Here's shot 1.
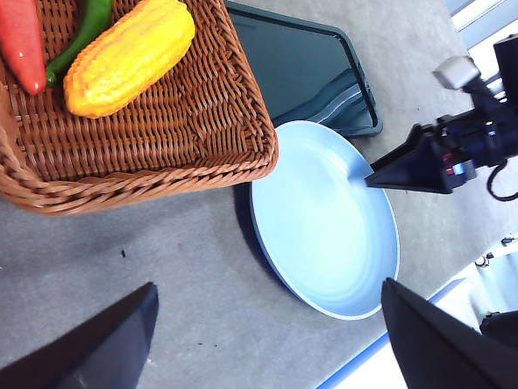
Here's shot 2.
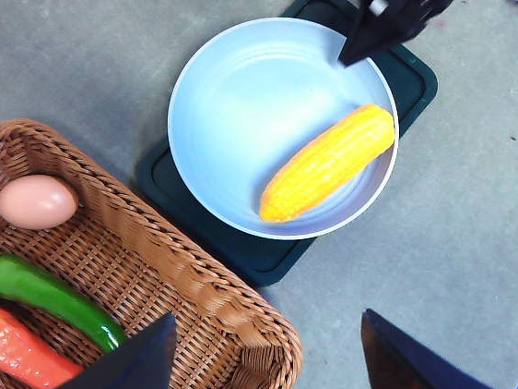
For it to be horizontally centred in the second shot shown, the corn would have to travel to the left.
